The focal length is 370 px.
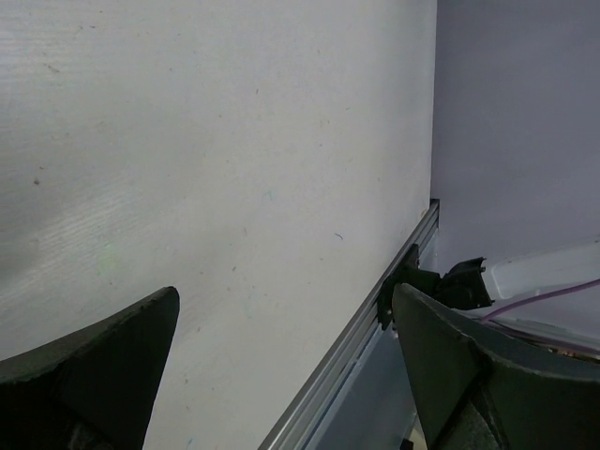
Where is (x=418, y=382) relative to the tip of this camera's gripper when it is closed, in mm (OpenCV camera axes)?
(44, 26, -31)

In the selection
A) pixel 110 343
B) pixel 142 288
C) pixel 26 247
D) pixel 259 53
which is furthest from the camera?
pixel 259 53

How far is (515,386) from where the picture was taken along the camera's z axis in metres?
0.065

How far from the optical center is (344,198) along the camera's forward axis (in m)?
0.429

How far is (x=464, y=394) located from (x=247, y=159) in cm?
22.4

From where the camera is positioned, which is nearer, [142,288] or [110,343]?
[110,343]

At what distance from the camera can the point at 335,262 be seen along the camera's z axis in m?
0.431

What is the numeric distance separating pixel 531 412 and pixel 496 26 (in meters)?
0.796

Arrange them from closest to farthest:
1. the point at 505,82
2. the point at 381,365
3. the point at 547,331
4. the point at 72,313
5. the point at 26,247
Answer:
the point at 26,247
the point at 72,313
the point at 381,365
the point at 505,82
the point at 547,331

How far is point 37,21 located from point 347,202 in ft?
1.097

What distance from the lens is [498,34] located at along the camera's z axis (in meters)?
0.673

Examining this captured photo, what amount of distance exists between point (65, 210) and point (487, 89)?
0.771m

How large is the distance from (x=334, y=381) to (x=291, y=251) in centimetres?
22.3

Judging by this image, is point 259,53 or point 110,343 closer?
point 110,343

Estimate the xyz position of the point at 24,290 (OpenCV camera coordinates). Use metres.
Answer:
(-0.124, 0.027, 0.159)

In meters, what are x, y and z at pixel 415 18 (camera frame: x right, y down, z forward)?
(0.171, -0.327, 0.565)

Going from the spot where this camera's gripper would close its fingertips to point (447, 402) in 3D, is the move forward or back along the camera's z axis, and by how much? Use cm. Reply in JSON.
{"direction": "back", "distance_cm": 5.4}

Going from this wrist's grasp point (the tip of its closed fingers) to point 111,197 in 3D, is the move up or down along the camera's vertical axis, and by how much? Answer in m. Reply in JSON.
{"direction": "up", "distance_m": 0.040}

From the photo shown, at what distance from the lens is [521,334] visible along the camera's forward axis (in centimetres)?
86.0

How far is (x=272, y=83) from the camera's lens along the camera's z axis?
287mm

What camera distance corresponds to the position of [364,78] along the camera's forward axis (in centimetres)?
43.1

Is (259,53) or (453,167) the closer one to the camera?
(259,53)

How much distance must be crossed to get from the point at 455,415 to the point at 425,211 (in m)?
0.735

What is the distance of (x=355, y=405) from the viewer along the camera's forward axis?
1.811 ft

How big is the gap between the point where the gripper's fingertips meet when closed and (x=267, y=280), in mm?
172

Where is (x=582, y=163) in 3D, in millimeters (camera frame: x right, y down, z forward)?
(528, -123, 690)

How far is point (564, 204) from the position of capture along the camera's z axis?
2.410 feet
